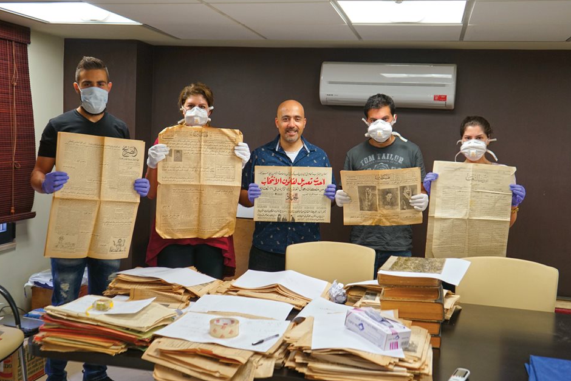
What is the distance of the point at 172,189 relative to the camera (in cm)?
282

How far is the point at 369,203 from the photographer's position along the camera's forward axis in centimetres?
288

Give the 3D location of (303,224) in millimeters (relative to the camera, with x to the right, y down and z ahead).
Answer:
(105, 199, 3137)

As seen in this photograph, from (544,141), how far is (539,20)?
139cm

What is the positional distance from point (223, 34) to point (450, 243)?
7.53 feet

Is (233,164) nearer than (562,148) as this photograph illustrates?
Yes

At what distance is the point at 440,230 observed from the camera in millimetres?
2793

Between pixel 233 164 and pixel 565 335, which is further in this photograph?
pixel 233 164

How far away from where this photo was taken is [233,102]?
15.4 ft

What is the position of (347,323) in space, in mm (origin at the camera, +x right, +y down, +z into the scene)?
(194, 415, 1670)

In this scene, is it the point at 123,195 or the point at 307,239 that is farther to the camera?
the point at 307,239

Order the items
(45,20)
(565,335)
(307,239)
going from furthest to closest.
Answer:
(45,20)
(307,239)
(565,335)

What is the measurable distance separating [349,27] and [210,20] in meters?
0.91

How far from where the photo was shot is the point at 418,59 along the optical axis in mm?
4278

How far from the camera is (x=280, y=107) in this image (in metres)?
3.21

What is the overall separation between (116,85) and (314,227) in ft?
7.67

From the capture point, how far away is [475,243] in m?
2.80

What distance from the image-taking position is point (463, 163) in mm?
2772

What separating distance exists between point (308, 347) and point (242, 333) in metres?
0.23

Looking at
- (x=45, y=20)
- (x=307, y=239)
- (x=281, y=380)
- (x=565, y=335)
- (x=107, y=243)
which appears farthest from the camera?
(x=45, y=20)

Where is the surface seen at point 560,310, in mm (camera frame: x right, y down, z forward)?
(1970, 862, 3832)

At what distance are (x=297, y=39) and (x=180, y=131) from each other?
1625 mm

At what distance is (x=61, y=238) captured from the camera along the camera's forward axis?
8.42 ft
